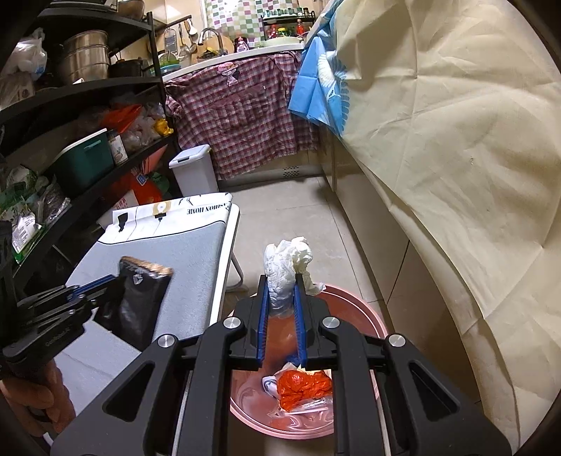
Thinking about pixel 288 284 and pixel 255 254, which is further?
pixel 255 254

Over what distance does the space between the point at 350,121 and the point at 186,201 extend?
1.456 ft

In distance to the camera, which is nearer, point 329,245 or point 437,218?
point 437,218

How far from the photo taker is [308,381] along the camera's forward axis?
1.136 ft

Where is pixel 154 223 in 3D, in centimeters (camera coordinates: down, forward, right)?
(-1.7, 51.1, -34.0)

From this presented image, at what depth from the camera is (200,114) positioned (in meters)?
1.015

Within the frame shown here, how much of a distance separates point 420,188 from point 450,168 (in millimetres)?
53

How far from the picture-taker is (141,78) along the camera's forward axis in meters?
0.676

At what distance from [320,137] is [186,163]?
0.698 m

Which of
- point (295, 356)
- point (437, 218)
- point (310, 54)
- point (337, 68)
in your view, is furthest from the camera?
point (310, 54)

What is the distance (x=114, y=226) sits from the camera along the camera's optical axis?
54.0 centimetres

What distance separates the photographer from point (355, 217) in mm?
675

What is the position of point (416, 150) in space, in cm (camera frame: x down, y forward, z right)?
(-8.7, 19.1, 15.0)

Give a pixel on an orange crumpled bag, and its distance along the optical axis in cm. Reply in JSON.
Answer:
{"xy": [302, 385], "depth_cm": 34.0}

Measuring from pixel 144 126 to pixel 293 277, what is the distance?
1.230 meters

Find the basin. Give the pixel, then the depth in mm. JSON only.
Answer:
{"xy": [350, 309], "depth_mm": 321}

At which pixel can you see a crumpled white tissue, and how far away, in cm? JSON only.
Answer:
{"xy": [287, 267], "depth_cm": 11.9}

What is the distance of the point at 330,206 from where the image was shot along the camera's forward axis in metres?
1.036

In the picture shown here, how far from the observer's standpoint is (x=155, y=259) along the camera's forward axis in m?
0.398

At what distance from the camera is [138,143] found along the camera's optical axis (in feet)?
2.684
